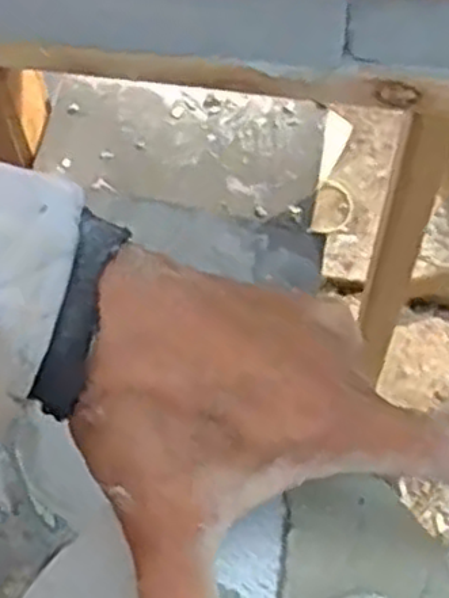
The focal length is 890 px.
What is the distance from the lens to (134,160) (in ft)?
3.155

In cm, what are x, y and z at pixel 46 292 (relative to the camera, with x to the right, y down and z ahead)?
(-4.7, -0.2, 23.5)

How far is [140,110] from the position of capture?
0.973 metres

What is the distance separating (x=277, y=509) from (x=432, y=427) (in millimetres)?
59

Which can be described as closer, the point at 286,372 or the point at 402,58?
the point at 286,372

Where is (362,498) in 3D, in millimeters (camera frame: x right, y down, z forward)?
(49, 71, 324)

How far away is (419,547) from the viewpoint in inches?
12.66

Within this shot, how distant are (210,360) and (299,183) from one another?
0.702 meters

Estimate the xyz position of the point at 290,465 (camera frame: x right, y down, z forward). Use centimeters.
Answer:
(2.0, 4.9, 26.7)

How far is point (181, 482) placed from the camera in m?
0.253

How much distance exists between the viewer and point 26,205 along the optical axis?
0.247m

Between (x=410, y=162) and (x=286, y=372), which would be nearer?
(x=286, y=372)

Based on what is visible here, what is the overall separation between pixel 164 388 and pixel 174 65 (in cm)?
57.7

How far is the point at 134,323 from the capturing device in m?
0.254

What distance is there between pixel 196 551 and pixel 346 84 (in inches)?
21.95

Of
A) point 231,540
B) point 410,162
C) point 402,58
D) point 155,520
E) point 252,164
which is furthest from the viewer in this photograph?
point 252,164

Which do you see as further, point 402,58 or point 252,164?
point 252,164

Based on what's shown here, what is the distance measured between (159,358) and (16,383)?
0.040 metres

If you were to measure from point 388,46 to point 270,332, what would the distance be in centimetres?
50.8

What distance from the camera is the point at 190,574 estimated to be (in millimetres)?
256

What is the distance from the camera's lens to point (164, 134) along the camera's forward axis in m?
0.968

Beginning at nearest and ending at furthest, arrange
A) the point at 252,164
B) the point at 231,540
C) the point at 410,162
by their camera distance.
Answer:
the point at 231,540
the point at 410,162
the point at 252,164

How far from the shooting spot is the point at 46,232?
0.800ft
